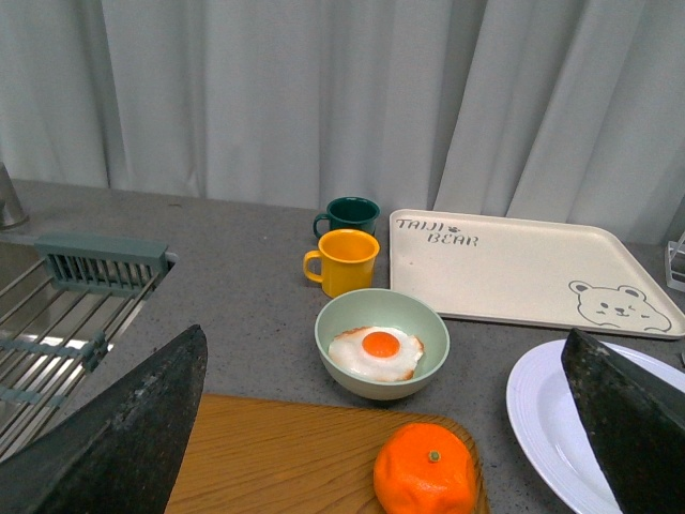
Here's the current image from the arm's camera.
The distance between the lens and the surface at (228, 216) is 73.0 cm.
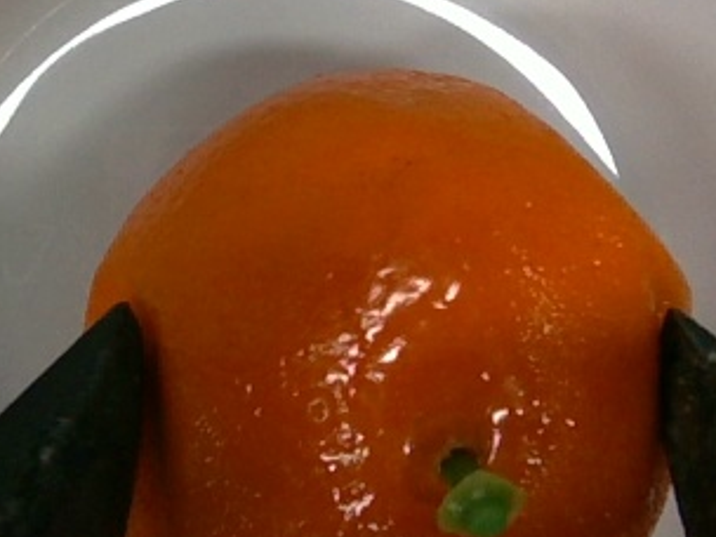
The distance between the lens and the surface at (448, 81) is 10.9 cm.
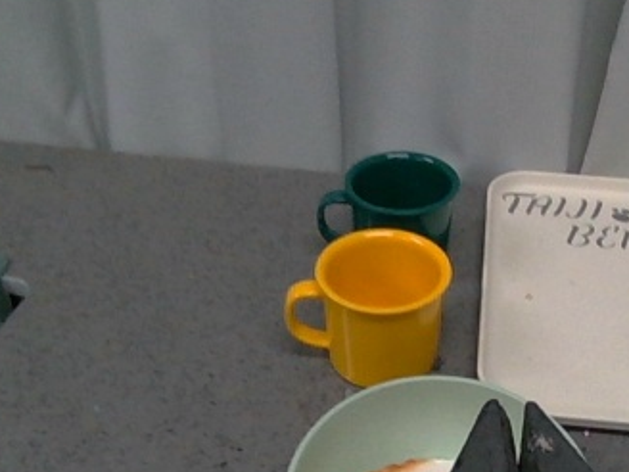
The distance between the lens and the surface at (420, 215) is 47.6 cm.
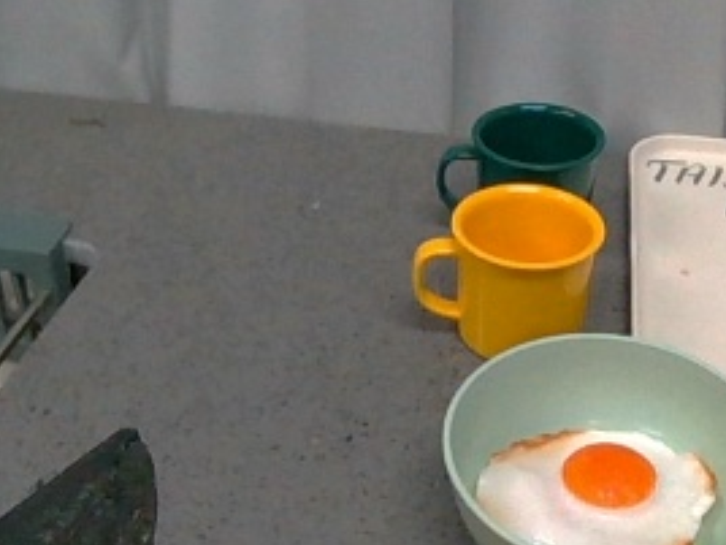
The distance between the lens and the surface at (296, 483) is 48.4 cm.
